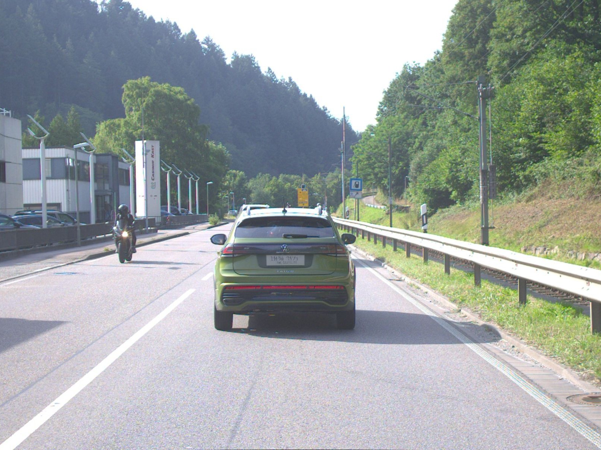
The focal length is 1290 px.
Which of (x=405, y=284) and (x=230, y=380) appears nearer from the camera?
(x=230, y=380)

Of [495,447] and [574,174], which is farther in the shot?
[574,174]

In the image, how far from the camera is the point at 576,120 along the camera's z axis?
71969 mm

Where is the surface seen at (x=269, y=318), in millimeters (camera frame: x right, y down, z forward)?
(-359, 1067, 14712)

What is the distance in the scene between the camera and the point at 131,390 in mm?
10727

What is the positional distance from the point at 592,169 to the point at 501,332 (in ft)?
164

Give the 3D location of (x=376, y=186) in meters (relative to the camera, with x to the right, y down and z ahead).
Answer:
(3.56, -1.78, 60.32)

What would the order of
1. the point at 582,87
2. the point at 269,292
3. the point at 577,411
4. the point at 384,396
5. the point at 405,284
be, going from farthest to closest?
the point at 582,87, the point at 405,284, the point at 269,292, the point at 384,396, the point at 577,411

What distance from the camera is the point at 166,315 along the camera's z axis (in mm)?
18099

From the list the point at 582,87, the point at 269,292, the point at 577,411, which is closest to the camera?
the point at 577,411

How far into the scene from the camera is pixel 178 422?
929 centimetres

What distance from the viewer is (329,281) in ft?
47.6

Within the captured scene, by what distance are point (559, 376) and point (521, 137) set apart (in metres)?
65.5

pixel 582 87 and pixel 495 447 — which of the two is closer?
pixel 495 447

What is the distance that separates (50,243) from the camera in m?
40.5

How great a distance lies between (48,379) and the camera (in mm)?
11404

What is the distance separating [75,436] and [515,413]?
3243 millimetres

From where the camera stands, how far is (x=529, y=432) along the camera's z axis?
29.1 ft

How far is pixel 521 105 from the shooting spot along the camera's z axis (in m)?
78.5

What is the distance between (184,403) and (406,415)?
5.81 feet

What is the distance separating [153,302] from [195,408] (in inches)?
416

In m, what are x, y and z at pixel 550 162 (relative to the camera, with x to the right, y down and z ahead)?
(14.66, -3.67, 75.47)

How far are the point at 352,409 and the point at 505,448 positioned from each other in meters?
1.80
